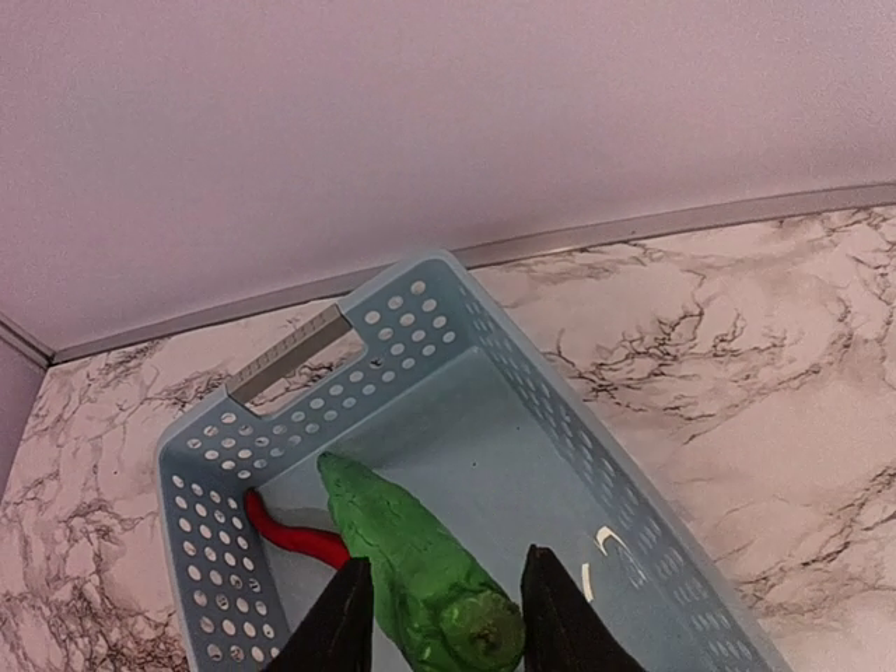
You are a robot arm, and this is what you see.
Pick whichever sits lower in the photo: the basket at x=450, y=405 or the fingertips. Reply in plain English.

The fingertips are lower in the photo.

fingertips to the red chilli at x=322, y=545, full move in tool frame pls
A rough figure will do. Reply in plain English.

It's 0.07 meters to the left, 0.13 meters down and 0.11 meters forward in the gripper's frame.

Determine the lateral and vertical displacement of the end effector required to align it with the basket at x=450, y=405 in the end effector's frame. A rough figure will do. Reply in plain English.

The in-plane displacement from the gripper axis to the basket at x=450, y=405 amounts to 0.01 meters to the right and 0.08 meters down.

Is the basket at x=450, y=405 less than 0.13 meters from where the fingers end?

No

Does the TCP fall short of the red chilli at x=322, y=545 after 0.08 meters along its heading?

Yes

